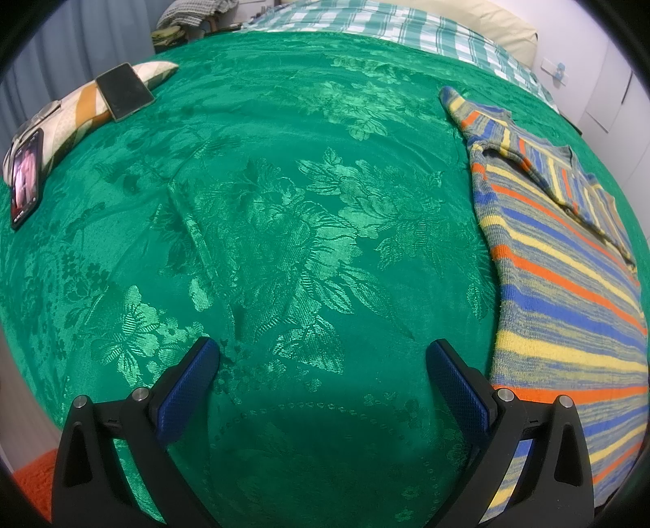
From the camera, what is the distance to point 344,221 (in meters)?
0.133

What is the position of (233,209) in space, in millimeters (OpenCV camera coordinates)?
(-50, -33, 134)

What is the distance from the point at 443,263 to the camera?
124 mm

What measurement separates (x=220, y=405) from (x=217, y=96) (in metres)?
0.303

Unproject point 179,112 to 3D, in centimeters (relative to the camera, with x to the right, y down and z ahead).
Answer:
(-16.0, -17.6, 21.0)

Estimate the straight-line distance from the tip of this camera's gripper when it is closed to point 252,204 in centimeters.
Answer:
8.1

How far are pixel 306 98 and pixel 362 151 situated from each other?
10.9 cm

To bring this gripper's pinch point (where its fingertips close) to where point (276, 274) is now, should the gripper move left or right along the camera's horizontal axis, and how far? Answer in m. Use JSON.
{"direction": "left", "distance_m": 0.021}

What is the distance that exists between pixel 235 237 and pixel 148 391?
0.282 ft

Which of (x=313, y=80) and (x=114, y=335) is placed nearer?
(x=114, y=335)

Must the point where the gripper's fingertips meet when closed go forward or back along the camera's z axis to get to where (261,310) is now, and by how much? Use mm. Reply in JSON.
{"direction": "back", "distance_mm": 24}

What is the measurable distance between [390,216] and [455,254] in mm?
44

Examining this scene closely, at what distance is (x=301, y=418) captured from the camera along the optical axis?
0.085m

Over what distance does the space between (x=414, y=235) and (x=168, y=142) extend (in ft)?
0.713

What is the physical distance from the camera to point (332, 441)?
8.1cm

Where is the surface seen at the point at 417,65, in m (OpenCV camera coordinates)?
(0.206, -0.434, 0.375)

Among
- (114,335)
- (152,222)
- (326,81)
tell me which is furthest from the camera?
(326,81)

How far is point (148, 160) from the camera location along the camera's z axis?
16.3 cm

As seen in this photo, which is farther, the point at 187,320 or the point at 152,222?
the point at 152,222

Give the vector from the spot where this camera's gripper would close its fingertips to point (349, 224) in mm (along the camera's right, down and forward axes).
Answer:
(15, -58, 2)

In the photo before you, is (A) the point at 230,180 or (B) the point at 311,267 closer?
(B) the point at 311,267

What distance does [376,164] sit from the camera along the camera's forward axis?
0.162 metres

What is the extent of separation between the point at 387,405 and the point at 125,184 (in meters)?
0.229

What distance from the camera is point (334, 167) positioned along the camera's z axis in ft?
0.513

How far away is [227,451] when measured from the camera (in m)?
0.076

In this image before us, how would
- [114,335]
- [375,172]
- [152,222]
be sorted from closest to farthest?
[114,335] < [152,222] < [375,172]

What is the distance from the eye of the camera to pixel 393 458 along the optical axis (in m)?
0.078
